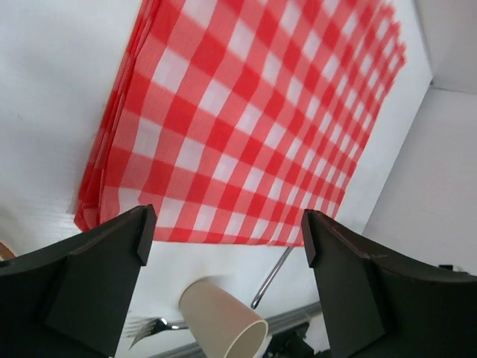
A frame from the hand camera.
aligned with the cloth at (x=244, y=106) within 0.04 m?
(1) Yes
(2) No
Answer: 2
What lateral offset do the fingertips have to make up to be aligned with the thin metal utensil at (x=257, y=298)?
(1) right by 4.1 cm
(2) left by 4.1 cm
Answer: 1
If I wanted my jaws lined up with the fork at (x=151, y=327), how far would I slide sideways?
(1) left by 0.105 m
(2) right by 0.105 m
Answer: 1
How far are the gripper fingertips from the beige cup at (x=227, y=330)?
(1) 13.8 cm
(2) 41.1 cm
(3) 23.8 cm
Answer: 3
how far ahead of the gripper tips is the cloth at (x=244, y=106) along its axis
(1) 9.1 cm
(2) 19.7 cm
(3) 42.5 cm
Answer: 2
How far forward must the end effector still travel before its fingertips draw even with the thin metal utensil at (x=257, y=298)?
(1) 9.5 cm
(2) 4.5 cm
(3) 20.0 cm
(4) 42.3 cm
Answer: 1
